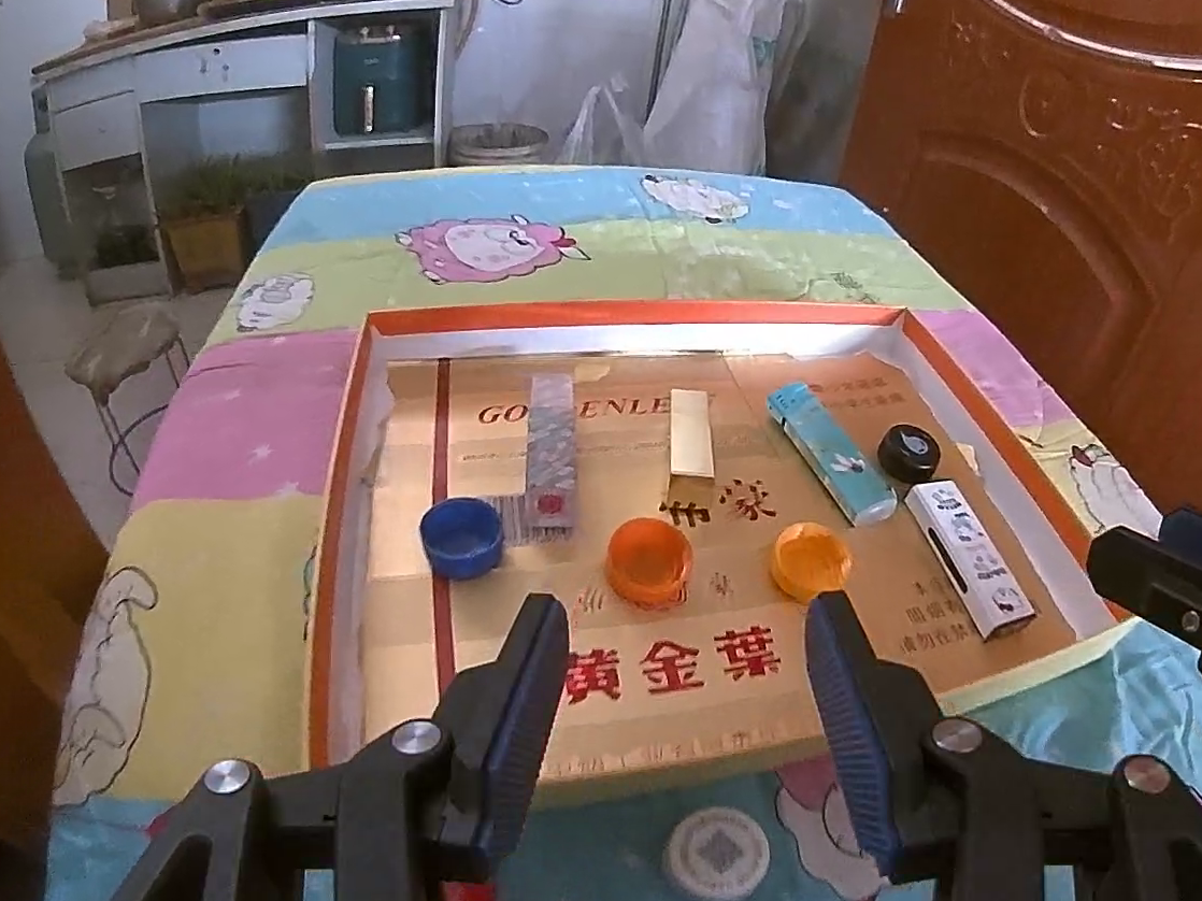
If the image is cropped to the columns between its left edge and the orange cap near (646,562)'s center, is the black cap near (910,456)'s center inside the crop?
No
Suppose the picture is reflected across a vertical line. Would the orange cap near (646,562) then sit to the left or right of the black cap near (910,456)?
Right
